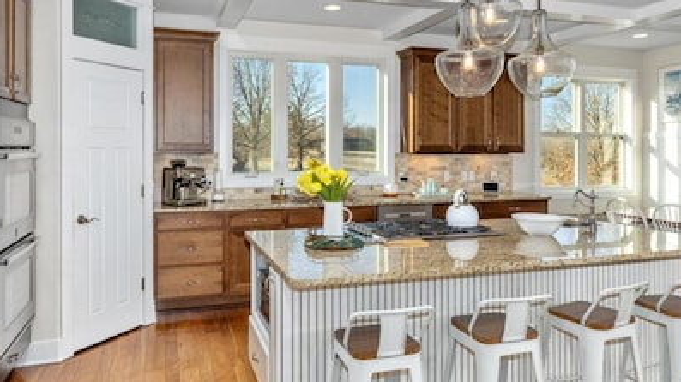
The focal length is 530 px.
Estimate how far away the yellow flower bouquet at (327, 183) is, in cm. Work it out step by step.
Opposite edges: (298, 173), (349, 191)
Actual span ≈ 27.1 cm
Span in pixels = √((349 − 298)² + (191 − 173)²) = 54 px
Depth = focal length × actual span / span in pixels = 530 × 27.1 / 54 = 266.0 cm
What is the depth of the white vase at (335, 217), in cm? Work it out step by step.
Opposite edges: (335, 201), (335, 238)
Actual span ≈ 19.1 cm
Span in pixels = 238 − 201 = 37 px
Depth = focal length × actual span / span in pixels = 530 × 19.1 / 37 = 273.6 cm
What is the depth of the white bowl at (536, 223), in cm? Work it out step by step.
Opposite edges: (511, 216), (568, 219)
Actual span ≈ 30.6 cm
Span in pixels = √((568 − 511)² + (219 − 216)²) = 57 px
Depth = focal length × actual span / span in pixels = 530 × 30.6 / 57 = 284.5 cm
